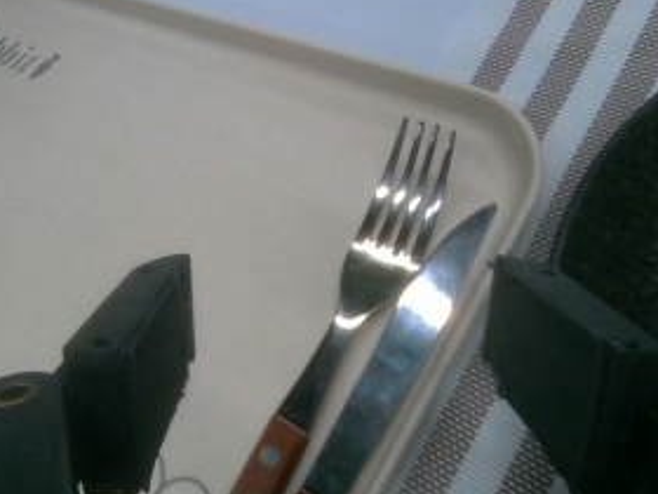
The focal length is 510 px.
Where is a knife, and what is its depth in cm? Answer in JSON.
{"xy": [426, 302], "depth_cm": 16.5}
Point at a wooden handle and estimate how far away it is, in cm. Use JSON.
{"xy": [264, 481], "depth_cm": 15.2}
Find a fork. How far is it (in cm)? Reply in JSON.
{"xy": [384, 257], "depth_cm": 17.7}
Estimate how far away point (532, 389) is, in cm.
8.4
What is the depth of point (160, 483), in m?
0.172
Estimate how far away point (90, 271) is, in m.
0.212
